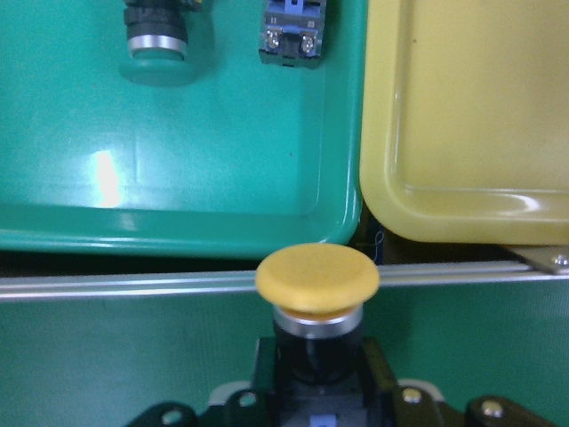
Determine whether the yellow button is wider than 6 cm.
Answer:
no
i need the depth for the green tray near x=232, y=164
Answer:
The distance from the camera to the green tray near x=232, y=164 is 23.8 cm.
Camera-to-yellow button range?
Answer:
In camera coordinates, the yellow button has a depth of 13.0 cm.
